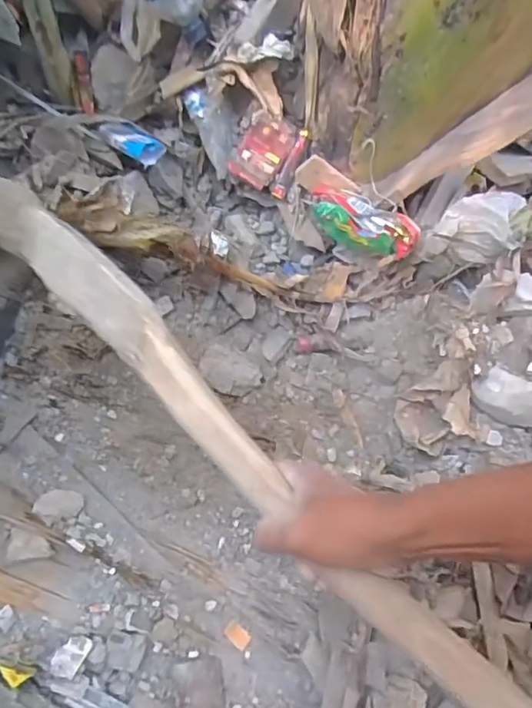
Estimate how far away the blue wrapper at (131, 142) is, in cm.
88.2
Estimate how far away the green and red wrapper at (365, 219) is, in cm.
89.4
